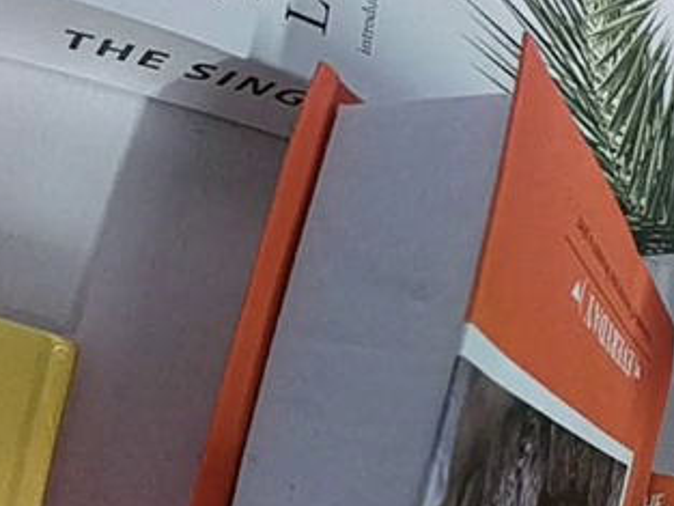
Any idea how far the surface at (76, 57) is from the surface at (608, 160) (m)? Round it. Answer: 0.16 metres.
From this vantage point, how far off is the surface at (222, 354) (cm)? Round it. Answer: 19 centimetres.
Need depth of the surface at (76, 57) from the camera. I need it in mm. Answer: 168 millimetres.
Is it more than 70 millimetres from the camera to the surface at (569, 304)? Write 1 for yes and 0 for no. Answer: 1
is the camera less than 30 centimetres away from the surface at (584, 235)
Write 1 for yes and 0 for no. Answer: 1
